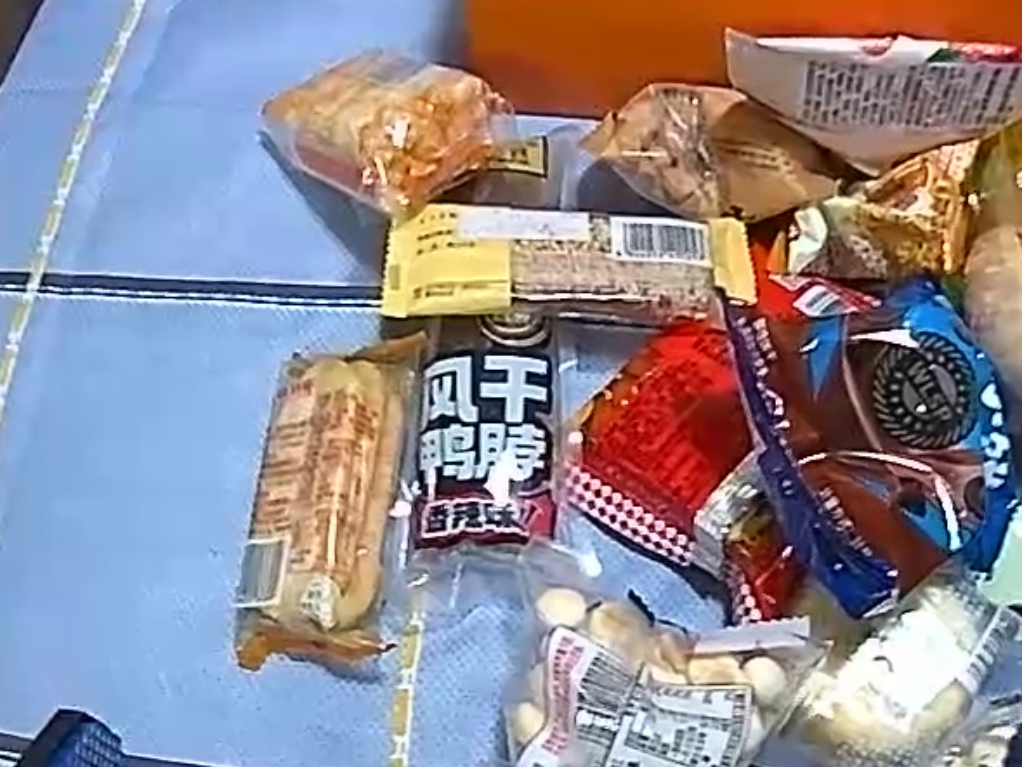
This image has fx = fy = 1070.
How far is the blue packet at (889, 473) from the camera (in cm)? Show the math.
Actual size ≈ 6.8 cm
Edges: (849, 305), (917, 585)
Apparent size = √((917 − 849)² + (585 − 305)²) = 288 px
Depth = focal length × actual size / apparent size = 1070 × 6.8 / 288 = 25.3 cm
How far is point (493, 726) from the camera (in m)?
0.28
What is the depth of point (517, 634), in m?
0.29
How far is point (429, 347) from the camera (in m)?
0.31
